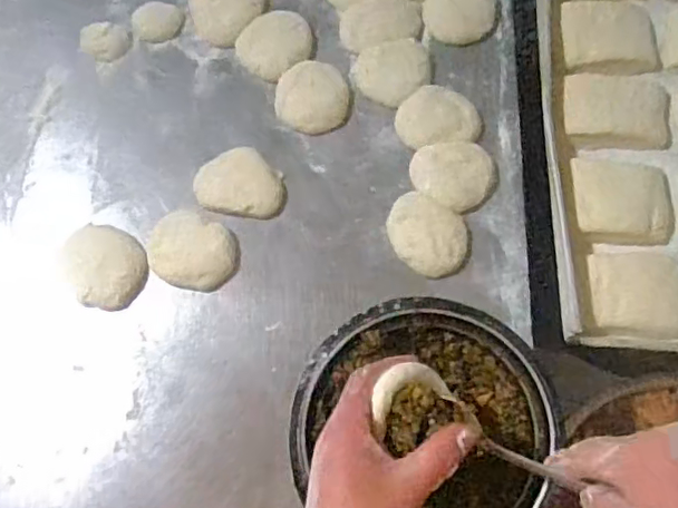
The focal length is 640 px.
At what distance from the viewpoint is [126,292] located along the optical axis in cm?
57.3

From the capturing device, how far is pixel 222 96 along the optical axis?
2.102 ft

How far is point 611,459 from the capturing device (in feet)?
1.01

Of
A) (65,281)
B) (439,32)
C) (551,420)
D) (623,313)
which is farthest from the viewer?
(439,32)

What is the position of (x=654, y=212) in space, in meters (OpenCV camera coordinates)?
(0.269, -0.036, 0.549)

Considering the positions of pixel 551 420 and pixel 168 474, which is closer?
pixel 551 420

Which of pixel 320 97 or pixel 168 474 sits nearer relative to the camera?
pixel 168 474

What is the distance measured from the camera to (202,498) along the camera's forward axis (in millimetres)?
540

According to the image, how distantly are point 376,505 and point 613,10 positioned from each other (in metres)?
0.49

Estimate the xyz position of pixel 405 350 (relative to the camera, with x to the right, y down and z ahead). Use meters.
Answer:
(0.052, 0.076, 0.508)

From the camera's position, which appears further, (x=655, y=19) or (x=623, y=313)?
(x=655, y=19)

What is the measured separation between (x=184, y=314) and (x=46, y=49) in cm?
30.7

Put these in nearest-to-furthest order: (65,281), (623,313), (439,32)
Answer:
1. (623,313)
2. (65,281)
3. (439,32)

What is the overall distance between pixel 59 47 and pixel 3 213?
0.18 meters

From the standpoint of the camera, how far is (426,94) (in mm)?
618

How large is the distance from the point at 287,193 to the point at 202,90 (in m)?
0.14

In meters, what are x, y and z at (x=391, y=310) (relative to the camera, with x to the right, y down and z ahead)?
(0.040, 0.042, 0.485)

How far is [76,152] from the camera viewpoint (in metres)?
0.61

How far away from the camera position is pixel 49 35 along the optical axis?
25.39 inches

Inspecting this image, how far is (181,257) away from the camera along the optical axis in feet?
1.89

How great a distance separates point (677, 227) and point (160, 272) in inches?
18.11

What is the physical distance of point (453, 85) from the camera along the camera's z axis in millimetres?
644

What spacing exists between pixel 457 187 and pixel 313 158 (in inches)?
5.51
